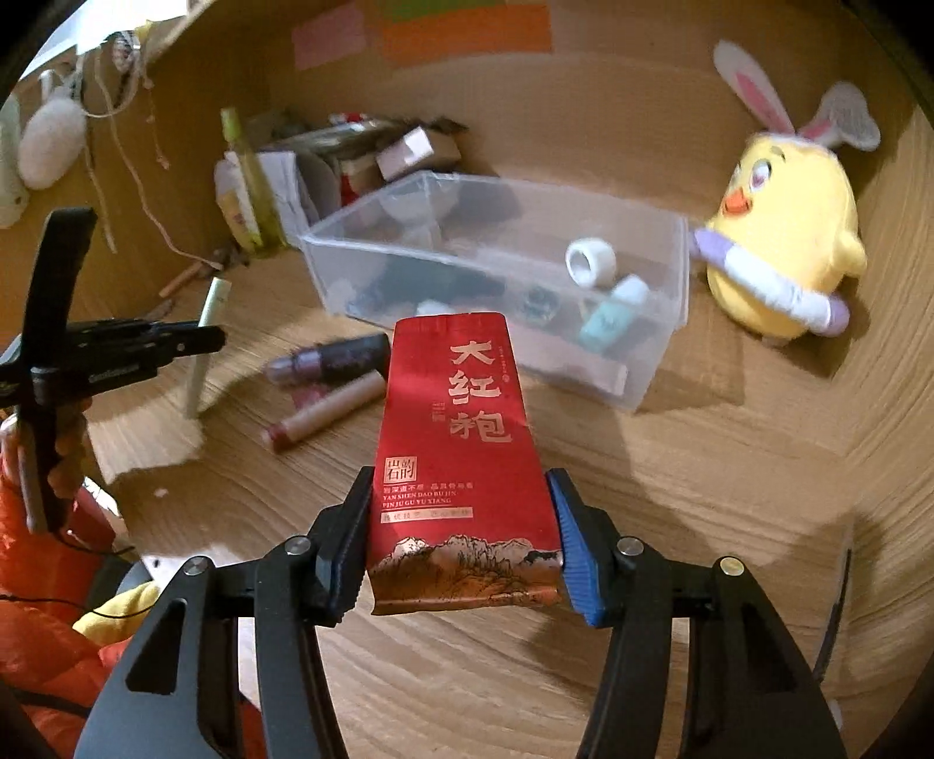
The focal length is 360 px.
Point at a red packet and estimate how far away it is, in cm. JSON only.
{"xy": [462, 515], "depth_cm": 9.4}
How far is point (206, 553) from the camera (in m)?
0.153
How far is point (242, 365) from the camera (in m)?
0.261
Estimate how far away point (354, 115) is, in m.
0.374
